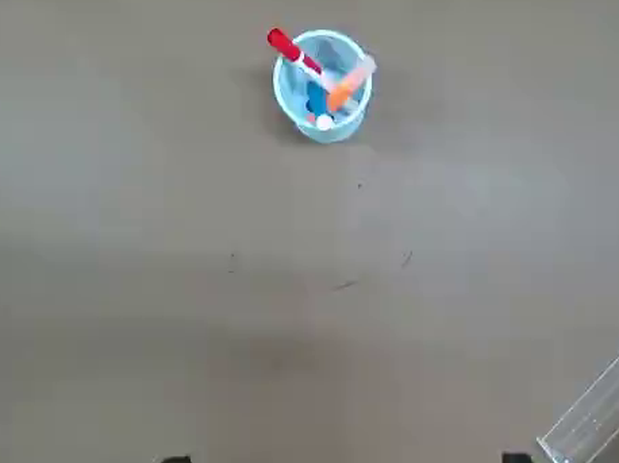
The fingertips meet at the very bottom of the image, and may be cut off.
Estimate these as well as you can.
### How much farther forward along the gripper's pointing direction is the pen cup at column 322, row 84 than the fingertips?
372 mm

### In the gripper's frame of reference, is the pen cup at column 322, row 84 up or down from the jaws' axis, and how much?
197 mm up

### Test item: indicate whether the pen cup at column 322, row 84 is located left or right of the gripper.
left

